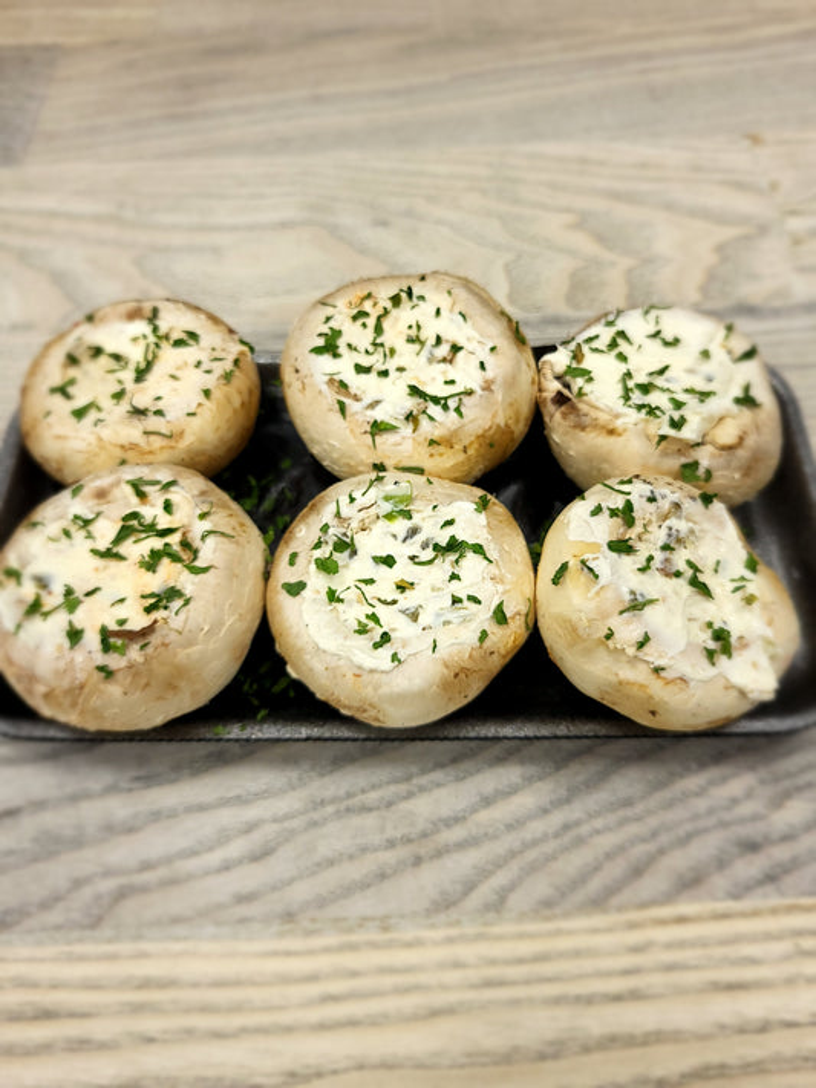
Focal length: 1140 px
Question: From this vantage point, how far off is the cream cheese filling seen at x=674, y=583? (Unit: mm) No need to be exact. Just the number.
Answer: 265

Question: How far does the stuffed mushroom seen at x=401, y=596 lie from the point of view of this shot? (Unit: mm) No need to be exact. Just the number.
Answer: 267

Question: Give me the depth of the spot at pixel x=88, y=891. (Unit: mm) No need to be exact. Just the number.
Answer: 279

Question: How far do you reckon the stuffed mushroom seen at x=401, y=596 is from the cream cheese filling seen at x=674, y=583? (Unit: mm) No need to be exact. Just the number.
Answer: 64

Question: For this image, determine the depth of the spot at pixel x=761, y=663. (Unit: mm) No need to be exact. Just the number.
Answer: 262

